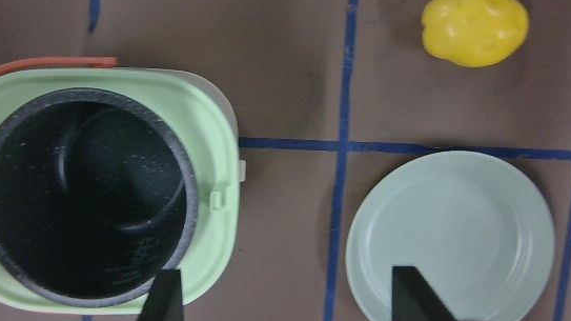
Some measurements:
In which lateral direction, left or right, does the cooker @ [96, 187] sit relative to the gripper? Tell me briefly.
Answer: Hmm, left.
how far forward along the gripper's pointing direction is the cooker @ [96, 187] relative to the finger tips
Tell me briefly.
Answer: 24.2 centimeters more.
